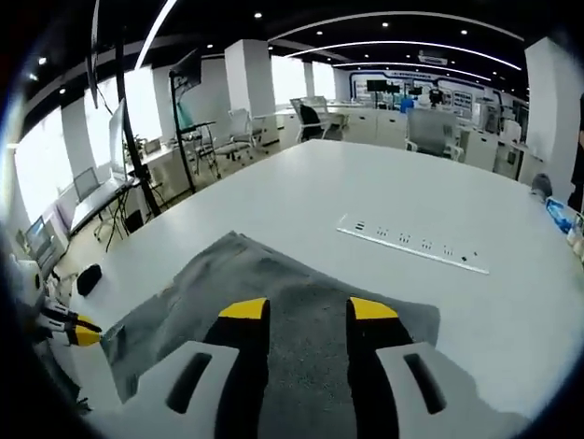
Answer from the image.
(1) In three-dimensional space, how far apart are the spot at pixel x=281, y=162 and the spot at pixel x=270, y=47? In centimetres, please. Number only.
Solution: 530.6
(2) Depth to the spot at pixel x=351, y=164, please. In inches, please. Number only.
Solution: 23.5
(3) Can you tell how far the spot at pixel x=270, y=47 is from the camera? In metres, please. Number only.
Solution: 3.708
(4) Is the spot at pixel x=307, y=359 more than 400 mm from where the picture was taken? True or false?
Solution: false
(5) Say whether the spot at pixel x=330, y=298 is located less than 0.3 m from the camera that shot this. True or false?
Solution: true
